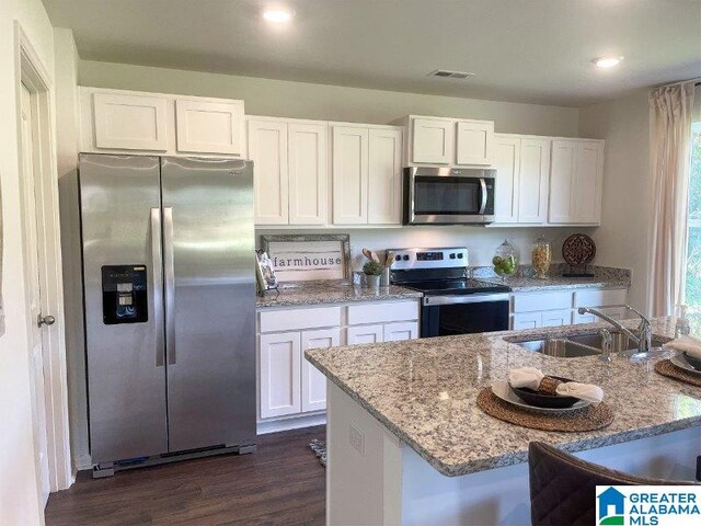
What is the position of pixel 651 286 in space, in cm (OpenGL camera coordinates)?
(231, -18, -394)

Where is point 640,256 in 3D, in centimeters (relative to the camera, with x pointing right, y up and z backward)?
(236, 5, -418)

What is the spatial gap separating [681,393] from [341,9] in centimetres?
212

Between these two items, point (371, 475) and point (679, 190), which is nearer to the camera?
point (371, 475)

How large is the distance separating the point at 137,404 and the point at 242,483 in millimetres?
727

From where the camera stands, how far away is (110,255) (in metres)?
2.72

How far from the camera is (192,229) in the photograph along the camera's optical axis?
2.86m

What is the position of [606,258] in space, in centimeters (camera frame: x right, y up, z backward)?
(226, 4, -454)

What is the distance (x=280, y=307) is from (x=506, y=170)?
7.24 feet

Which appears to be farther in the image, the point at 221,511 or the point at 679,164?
the point at 679,164

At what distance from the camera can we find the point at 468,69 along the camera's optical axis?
3.43 metres

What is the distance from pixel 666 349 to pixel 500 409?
1.11m

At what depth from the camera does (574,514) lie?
1.01m

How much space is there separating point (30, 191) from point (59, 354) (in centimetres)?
85

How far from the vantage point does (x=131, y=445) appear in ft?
9.34

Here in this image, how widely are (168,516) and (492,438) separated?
6.13 ft

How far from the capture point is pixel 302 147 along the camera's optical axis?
3.53 meters

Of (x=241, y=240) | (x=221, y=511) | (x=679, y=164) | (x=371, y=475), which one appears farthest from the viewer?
(x=679, y=164)

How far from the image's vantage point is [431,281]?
4211mm

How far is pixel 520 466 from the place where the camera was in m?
1.52

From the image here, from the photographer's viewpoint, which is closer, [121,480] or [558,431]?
[558,431]

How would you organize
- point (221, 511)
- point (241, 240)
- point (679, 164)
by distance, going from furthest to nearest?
point (679, 164), point (241, 240), point (221, 511)

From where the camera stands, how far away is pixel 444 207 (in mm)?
3906
